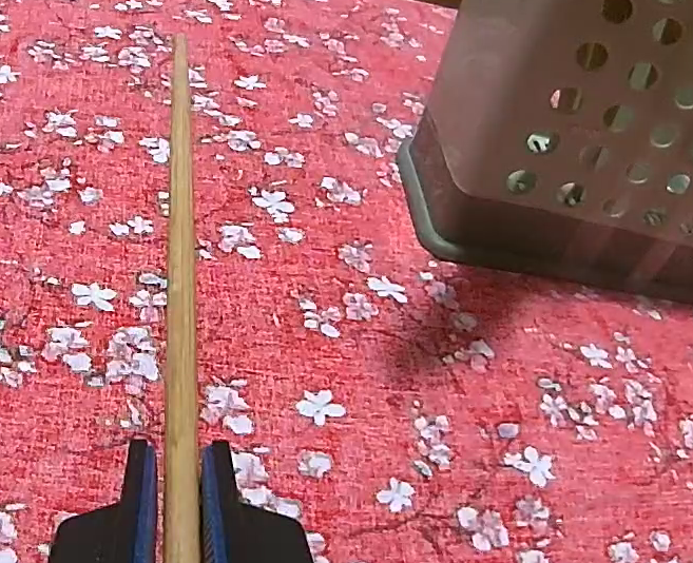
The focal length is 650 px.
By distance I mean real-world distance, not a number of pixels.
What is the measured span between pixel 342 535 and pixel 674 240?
0.496 ft

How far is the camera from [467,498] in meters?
0.143

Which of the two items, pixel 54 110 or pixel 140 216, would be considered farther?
pixel 54 110

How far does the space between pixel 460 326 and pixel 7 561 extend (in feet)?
0.415

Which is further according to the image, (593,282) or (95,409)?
(593,282)

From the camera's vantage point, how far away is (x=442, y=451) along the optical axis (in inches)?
5.86

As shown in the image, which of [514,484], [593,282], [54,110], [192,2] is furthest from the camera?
[192,2]

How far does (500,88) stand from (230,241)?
0.083 meters

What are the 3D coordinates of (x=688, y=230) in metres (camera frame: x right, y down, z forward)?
(0.119, -0.018, 0.201)

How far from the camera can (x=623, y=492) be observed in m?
0.158

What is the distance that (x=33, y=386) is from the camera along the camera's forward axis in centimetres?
12.6

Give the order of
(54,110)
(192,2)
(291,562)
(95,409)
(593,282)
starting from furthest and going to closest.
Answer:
(192,2) > (593,282) > (54,110) > (95,409) > (291,562)

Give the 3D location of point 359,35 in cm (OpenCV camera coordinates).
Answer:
(1.0, -11.0, 28.0)

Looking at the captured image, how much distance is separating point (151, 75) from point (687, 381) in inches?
8.36

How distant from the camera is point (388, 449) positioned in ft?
0.476

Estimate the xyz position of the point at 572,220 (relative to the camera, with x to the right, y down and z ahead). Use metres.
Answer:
(0.070, -0.018, 0.191)

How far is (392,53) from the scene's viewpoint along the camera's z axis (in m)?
0.277

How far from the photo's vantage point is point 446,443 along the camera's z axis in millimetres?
151

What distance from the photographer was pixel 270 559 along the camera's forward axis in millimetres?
82

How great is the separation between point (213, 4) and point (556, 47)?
172 millimetres

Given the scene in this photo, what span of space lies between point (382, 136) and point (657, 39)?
109 mm

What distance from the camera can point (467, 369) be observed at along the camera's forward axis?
168 mm

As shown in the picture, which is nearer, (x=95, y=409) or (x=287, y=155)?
(x=95, y=409)
